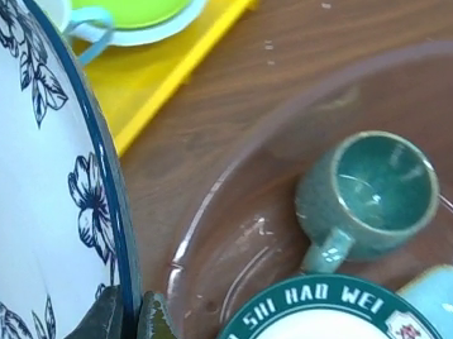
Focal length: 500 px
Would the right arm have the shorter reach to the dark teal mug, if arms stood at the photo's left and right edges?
yes
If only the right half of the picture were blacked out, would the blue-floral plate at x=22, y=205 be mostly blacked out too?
no
